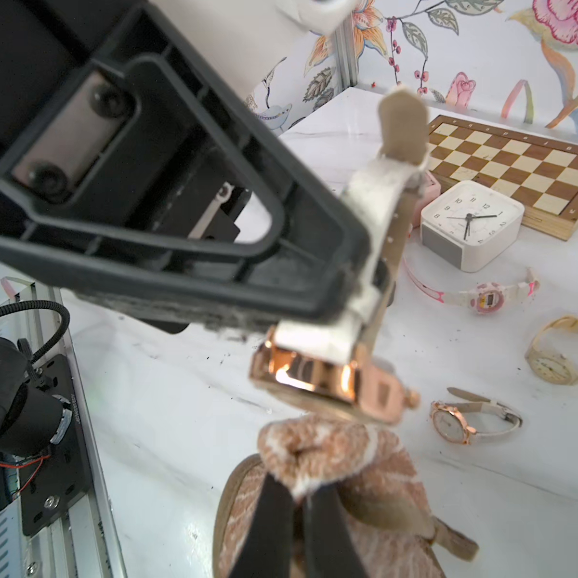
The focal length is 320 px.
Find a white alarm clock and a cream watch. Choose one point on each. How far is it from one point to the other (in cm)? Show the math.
White alarm clock: at (470, 221), depth: about 37.3 cm
Cream watch: at (551, 364), depth: about 28.8 cm
Gap across the image: about 13.5 cm
Depth gap = 37.3 - 28.8 = 8.5 cm
Straight-line distance = sqrt(gap across the image^2 + depth gap^2) = sqrt(13.5^2 + 8.5^2) = 16.0 cm
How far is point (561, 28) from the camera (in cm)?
43.7
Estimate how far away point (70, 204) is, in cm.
6.7
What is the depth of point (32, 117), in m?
0.067
